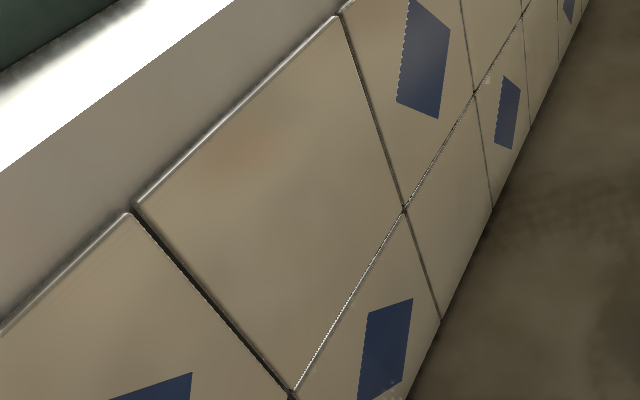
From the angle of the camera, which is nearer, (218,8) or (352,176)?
(218,8)

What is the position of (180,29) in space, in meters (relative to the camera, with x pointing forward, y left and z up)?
(0.188, 0.059, 0.072)

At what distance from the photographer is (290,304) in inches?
9.48

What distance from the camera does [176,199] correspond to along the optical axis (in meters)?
0.18

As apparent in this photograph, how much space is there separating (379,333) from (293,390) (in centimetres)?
9.1

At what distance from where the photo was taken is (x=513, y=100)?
1.652 feet

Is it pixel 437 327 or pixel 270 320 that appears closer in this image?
pixel 270 320

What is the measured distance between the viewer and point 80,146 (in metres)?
0.15

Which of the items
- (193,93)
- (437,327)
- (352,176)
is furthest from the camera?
(437,327)

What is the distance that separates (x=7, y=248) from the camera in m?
0.14

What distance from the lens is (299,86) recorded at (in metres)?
0.22

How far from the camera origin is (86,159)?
15.4 cm

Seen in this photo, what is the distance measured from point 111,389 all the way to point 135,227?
0.199ft

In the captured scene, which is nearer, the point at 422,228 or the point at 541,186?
the point at 422,228

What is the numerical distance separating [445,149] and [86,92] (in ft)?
0.93

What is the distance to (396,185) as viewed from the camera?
0.32 meters

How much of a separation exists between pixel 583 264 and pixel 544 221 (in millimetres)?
64

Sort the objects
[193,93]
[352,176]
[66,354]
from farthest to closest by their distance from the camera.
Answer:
[352,176]
[193,93]
[66,354]

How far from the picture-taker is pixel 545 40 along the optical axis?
577 millimetres

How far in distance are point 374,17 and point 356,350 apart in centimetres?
21.4

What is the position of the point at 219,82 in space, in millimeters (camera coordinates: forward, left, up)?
(193, 43, 51)

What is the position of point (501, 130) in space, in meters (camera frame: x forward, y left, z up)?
(0.484, -0.197, 0.075)

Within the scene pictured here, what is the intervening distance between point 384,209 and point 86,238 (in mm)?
196
